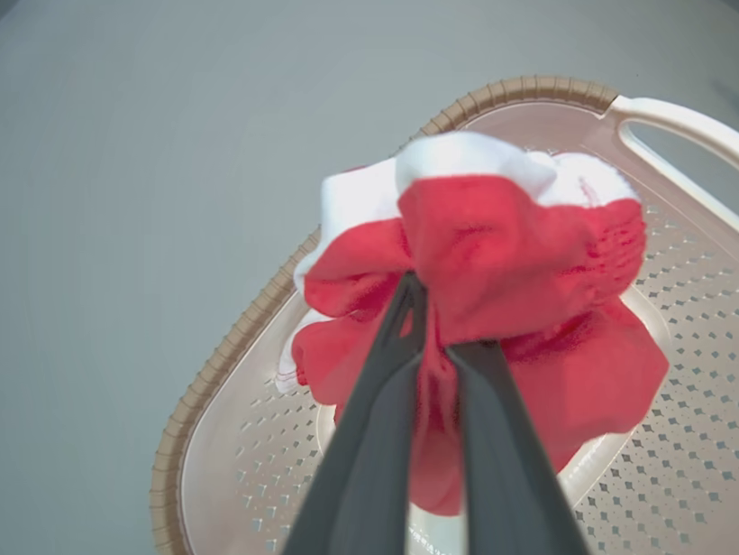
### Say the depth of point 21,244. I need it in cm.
38.2 cm, roughly.

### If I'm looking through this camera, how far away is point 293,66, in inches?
It's 14.3 in away.

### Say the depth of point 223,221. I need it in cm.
That's 35.8 cm.

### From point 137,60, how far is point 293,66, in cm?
Roughly 13.6 cm in a straight line.

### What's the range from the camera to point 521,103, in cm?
The camera is 19.8 cm from point 521,103.

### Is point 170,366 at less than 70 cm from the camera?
Yes

